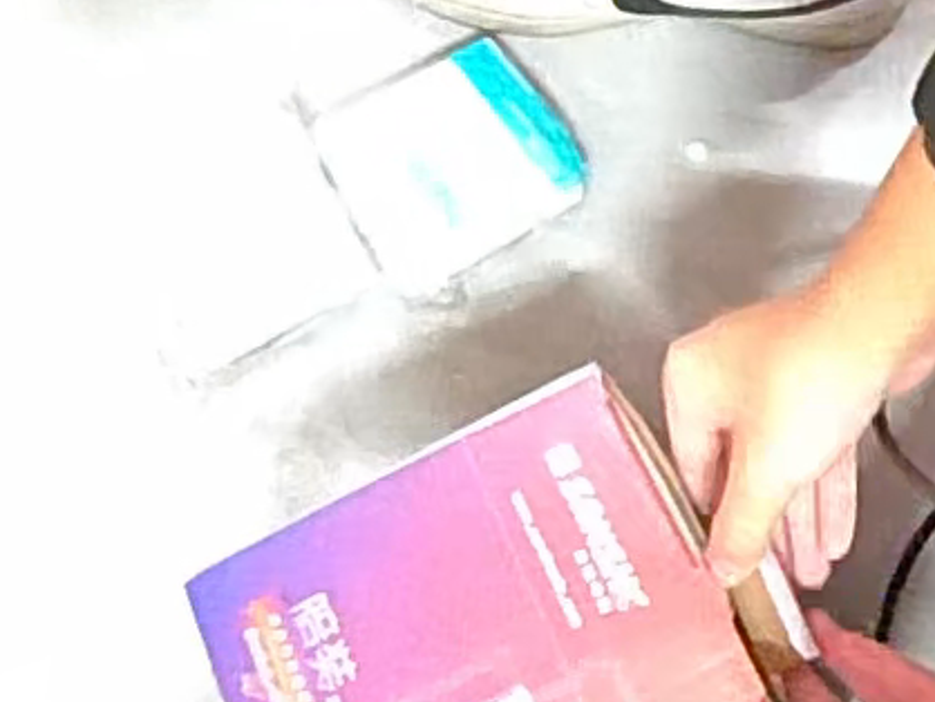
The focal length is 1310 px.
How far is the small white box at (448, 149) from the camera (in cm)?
56.4
